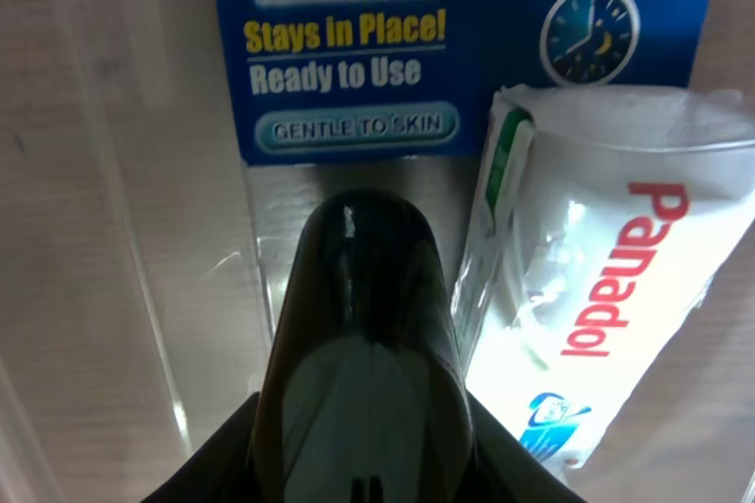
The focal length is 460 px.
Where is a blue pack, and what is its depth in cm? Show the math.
Pixel: (365, 78)
Edges: (229, 82), (687, 82)
Size in the image = 687 - 229 = 458 px
True size ≈ 10.0 cm
Depth = focal length · true size / size in the image = 460 · 10.0 / 458 = 10.0 cm
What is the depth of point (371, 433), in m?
0.06
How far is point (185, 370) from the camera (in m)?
0.17
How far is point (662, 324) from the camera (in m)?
0.10
